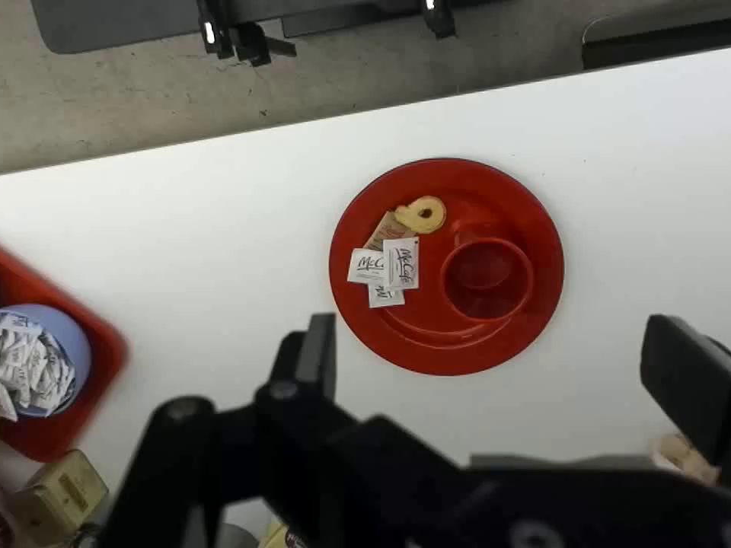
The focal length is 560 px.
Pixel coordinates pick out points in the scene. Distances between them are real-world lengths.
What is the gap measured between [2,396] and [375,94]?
3.570ft

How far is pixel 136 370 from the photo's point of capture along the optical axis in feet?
2.515

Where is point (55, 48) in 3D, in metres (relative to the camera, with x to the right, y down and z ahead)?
(-0.332, -0.243, 0.611)

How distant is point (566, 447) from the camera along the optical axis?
688mm

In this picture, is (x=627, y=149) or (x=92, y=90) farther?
(x=92, y=90)

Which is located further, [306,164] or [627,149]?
[306,164]

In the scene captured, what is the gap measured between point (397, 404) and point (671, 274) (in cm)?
35.4

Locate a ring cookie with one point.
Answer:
[423, 215]

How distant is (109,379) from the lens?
30.15 inches

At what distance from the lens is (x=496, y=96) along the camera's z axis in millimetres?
568

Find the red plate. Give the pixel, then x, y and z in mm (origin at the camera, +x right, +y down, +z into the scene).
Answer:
(445, 361), at (96, 104, 665)

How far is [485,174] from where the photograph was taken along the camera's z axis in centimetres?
58.0

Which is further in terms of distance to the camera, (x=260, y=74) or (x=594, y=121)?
(x=260, y=74)

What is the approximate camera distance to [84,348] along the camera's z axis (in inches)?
27.53

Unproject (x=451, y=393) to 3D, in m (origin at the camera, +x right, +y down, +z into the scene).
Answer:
(0.108, 0.150, 0.694)

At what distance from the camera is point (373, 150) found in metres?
0.610

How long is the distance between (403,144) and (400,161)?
0.018m

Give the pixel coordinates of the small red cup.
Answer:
(487,279)

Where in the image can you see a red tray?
[100, 351]

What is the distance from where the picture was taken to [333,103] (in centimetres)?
148.3

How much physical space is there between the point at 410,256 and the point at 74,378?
1.387 ft
